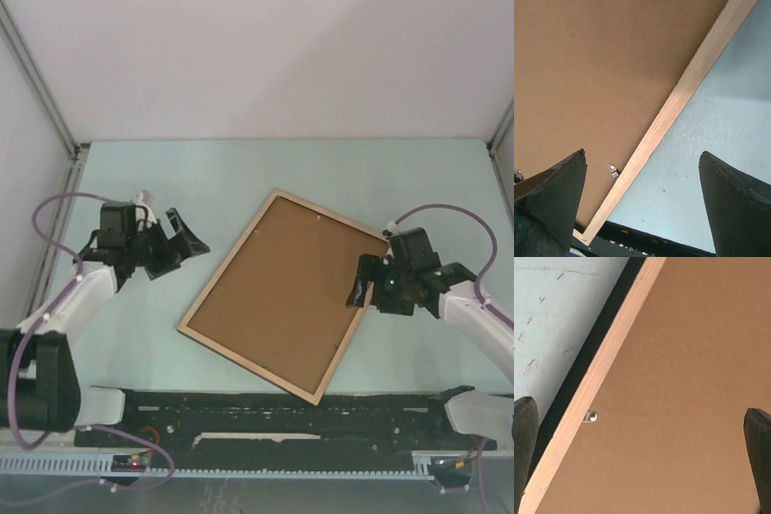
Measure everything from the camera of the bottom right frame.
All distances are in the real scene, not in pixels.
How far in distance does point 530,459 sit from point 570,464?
11.5cm

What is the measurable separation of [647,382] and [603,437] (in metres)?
0.06

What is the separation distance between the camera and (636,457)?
0.969 ft

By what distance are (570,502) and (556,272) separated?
0.16m

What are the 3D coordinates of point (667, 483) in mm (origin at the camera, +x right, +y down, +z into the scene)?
(23, 88, 326)

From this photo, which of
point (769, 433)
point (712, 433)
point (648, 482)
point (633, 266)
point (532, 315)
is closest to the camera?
point (769, 433)

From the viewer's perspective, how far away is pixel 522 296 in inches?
8.33

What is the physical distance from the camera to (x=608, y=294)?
24.8 centimetres

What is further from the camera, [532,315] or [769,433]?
[532,315]

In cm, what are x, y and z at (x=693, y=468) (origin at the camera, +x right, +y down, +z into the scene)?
(4.9, 7.9, 34.6)

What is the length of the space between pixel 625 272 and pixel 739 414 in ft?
0.66

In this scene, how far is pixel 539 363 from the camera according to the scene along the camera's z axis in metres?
0.23

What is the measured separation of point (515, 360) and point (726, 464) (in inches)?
9.83

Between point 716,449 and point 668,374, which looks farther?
point 716,449

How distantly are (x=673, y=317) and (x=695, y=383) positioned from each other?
68 mm

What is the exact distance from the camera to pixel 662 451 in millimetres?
313

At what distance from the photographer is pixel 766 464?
0.408ft

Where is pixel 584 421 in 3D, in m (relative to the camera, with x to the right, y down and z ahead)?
(-0.041, 0.025, 0.254)

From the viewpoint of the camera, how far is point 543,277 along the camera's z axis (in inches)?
8.52

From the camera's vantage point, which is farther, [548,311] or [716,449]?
[716,449]

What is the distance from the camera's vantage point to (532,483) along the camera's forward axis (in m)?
0.23

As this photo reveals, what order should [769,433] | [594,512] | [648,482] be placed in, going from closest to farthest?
[769,433]
[594,512]
[648,482]

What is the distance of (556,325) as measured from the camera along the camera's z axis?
9.03 inches
